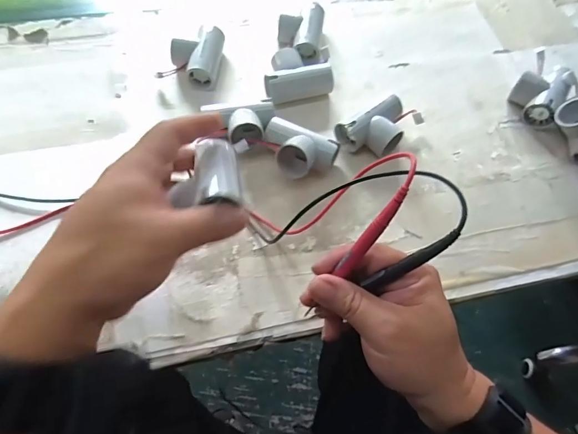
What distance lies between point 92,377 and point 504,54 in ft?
1.874

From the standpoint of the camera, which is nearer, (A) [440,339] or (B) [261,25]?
(A) [440,339]

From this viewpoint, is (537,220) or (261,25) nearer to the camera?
(537,220)

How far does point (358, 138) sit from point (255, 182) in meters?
0.115

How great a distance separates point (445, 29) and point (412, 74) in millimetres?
98

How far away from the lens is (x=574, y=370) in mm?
1012

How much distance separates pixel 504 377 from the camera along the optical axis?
1.044 meters

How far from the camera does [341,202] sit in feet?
1.298

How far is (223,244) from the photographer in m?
0.371

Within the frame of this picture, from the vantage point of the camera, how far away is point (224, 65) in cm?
48.3

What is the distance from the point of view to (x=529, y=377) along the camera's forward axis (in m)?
1.011

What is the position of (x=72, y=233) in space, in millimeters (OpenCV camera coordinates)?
(-112, 8, 203)

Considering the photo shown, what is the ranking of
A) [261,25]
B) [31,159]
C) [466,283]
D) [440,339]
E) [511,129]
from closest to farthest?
1. [440,339]
2. [466,283]
3. [31,159]
4. [511,129]
5. [261,25]

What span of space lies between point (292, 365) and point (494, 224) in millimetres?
762

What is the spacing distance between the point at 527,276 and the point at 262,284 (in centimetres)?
25.0

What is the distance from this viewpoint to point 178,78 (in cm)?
46.2

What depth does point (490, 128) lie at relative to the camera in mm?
454

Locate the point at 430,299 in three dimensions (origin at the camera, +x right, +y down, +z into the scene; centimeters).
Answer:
(9.7, 5.7, 27.0)

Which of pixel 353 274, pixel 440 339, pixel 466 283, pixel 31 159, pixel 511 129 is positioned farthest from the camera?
pixel 511 129

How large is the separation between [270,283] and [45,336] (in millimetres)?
189

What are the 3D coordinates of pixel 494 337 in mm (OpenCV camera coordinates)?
(559, 327, 1072)

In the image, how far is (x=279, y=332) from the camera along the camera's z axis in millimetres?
338
